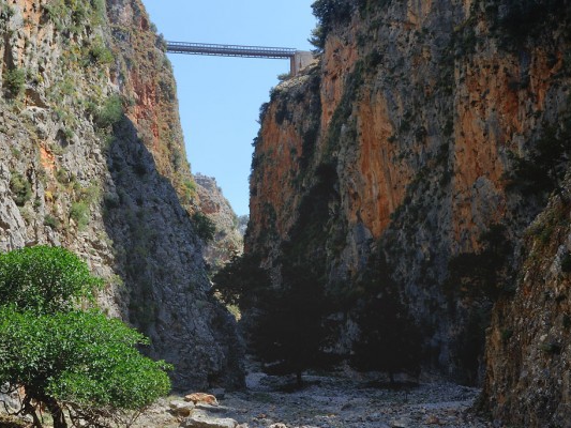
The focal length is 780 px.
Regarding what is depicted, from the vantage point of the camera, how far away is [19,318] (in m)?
21.8

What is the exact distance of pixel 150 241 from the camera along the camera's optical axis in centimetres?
4954

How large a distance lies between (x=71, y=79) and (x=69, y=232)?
1134 cm

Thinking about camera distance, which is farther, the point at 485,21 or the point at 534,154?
the point at 485,21

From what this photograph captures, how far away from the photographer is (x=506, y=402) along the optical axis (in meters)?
28.9

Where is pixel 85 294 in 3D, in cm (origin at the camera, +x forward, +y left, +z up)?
(2547, 660, -266)

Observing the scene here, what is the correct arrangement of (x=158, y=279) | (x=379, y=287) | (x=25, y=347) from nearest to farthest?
(x=25, y=347) < (x=158, y=279) < (x=379, y=287)

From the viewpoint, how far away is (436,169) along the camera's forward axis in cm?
5876

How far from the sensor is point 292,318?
5725 centimetres

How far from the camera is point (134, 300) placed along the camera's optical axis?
4388cm

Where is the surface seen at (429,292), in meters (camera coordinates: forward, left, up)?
(56.23, -10.30, -5.66)

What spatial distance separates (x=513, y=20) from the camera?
4881 cm

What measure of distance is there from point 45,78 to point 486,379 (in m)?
26.6

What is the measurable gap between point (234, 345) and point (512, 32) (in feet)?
89.2

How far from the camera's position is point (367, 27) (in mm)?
73610

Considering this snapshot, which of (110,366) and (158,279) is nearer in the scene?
(110,366)

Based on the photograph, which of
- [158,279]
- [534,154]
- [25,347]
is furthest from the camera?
[158,279]

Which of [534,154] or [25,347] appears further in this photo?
[534,154]

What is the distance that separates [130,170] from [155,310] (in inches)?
450

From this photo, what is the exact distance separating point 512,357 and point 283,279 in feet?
142

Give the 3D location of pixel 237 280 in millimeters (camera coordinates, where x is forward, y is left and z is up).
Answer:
(68286, 4236, -5879)

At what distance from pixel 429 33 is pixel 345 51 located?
1657 centimetres

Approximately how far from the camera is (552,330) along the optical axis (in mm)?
25223
